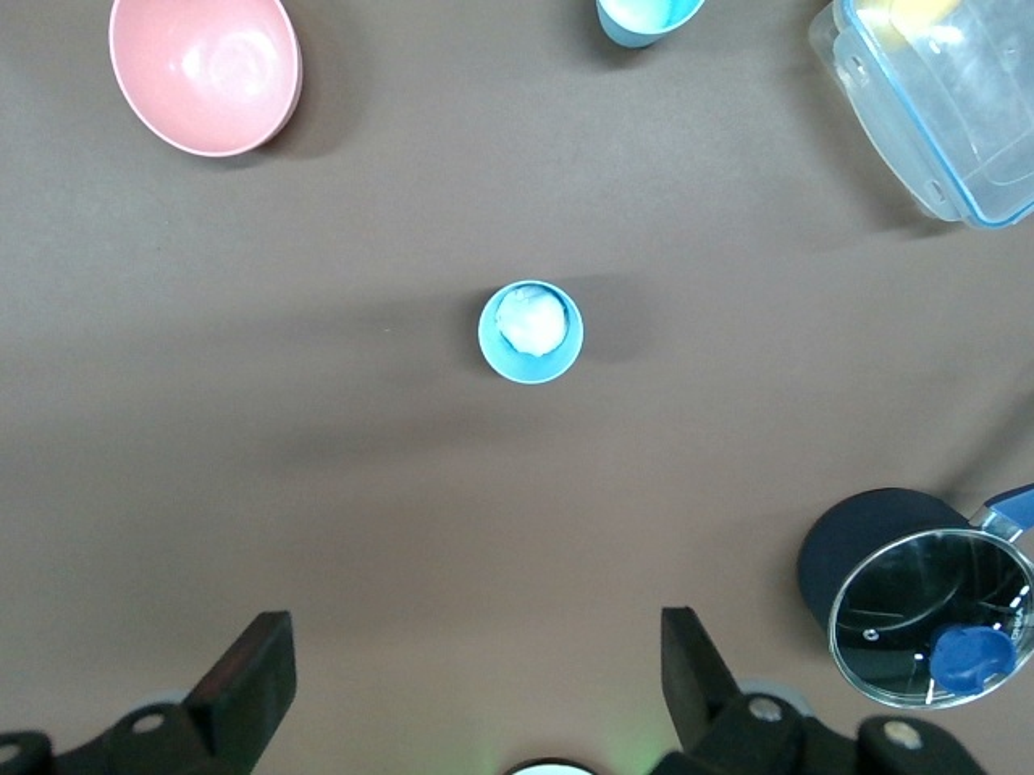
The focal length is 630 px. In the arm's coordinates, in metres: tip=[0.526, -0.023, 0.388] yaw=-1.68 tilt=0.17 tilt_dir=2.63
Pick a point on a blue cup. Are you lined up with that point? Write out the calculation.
Blue cup: at (529, 370)
Spot straight below the gripper: (533, 341)
Error right in the picture ≈ -0.003 m
Error up in the picture ≈ -0.021 m
Picture right, in the arm's axes = (cos(yaw), sin(yaw)) = (cos(-1.68), sin(-1.68)) = (-0.109, -0.994)
Picture up, in the arm's axes = (-sin(yaw), cos(yaw)) = (0.994, -0.109)
Move = error right × picture right + error up × picture up = -0.003 × (-0.109, -0.994) + (-0.021) × (0.994, -0.109) = (-0.021, 0.005) m
Goal = tip + move = (0.526, -0.023) + (-0.021, 0.005) = (0.505, -0.018) m
Length of the move = √((-0.021)² + 0.005²) = 0.022 m
Lined up (within 0.02 m)? 0.022 ≥ 0.02, so no
